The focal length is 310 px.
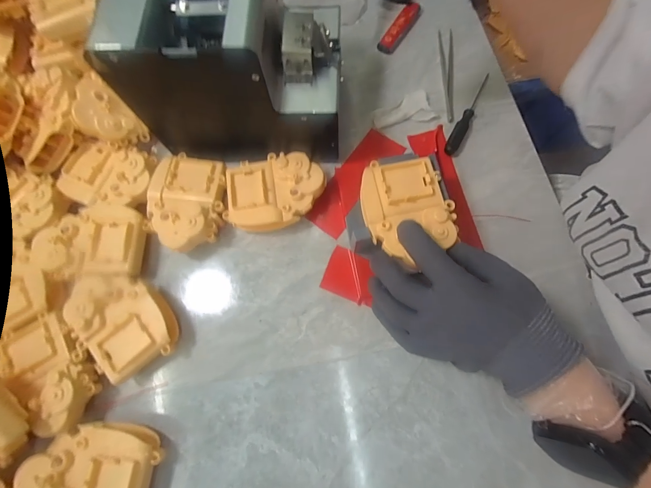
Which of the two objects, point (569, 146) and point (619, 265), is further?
point (569, 146)

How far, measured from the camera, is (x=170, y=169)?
0.32 meters

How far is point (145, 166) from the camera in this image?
0.32m

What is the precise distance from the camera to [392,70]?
378 millimetres

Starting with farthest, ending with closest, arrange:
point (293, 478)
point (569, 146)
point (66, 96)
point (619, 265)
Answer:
point (569, 146)
point (66, 96)
point (293, 478)
point (619, 265)

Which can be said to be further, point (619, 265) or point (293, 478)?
point (293, 478)

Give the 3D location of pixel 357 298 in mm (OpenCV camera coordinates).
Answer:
(30, 53, 300)

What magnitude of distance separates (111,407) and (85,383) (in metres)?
0.04

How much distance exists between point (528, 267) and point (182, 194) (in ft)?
1.16

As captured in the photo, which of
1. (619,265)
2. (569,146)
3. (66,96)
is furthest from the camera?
(569,146)

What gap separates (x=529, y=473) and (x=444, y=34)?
1.539 ft

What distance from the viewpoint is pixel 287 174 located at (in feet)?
1.01

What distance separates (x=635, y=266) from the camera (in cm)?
22.4

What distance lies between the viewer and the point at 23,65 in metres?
0.36

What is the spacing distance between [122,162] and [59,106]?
0.08m

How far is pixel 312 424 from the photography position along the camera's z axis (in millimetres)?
276

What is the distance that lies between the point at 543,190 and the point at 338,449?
0.32m

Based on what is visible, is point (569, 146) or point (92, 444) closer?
point (92, 444)

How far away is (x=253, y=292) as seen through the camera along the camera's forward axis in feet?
1.02

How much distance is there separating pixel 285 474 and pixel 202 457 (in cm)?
7.6

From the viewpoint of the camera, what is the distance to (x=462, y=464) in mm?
261

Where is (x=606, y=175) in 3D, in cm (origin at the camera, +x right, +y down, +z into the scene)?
(23.6, -5.7, 26.2)

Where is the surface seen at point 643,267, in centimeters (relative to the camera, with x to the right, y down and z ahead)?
(22.3, 1.6, 21.9)
